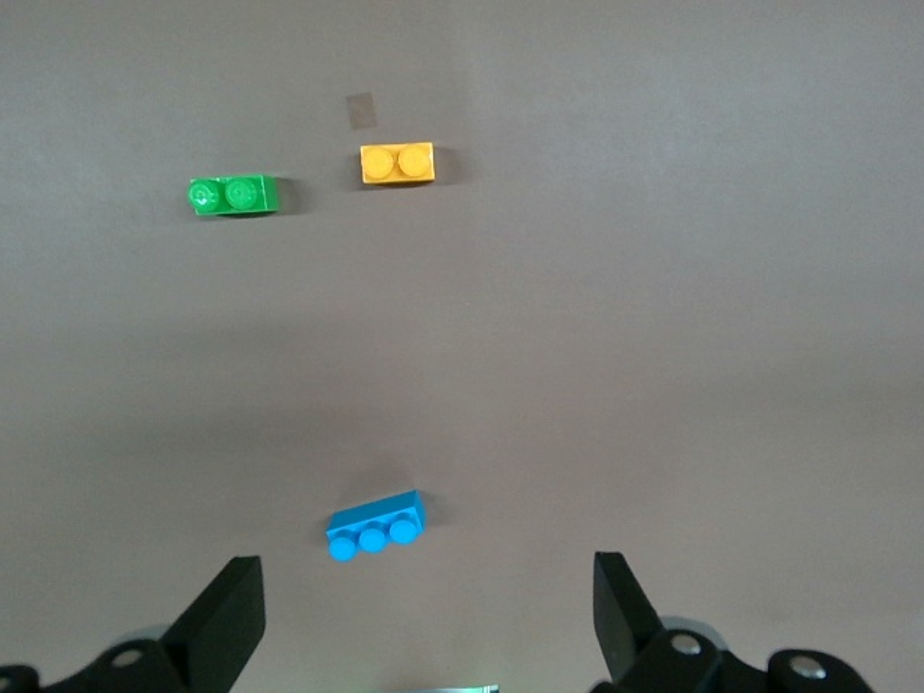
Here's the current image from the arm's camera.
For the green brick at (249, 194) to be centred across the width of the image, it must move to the right.
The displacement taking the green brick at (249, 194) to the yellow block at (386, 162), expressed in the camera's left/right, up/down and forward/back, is 11.8 cm right, 2.5 cm up and 0.5 cm back.
